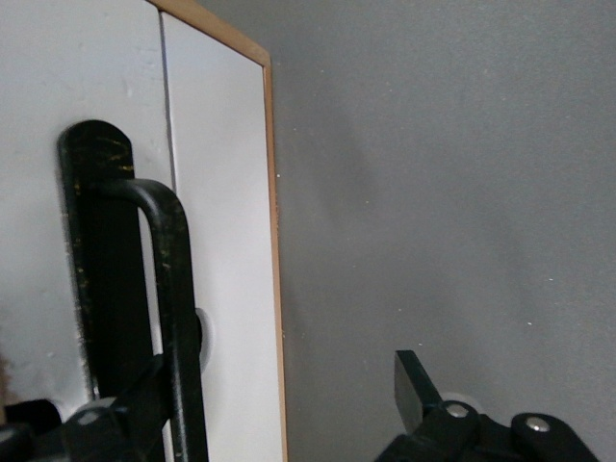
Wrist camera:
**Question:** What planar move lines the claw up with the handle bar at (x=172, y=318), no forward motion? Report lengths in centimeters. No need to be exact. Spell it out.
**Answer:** left by four centimetres, then up by four centimetres

